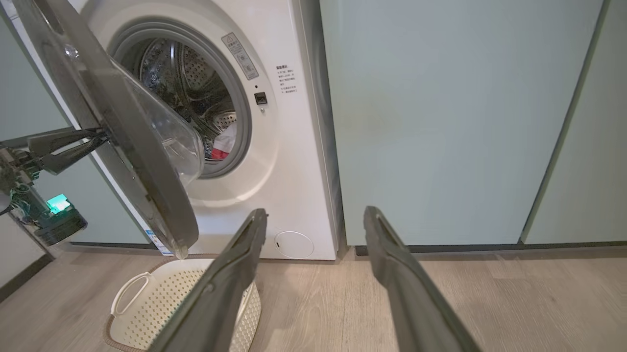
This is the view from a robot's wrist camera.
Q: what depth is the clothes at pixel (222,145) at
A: approx. 26.6 in
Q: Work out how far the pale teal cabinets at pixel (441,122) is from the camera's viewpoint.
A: approx. 17.3 in
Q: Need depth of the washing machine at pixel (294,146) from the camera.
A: approx. 19.5 in
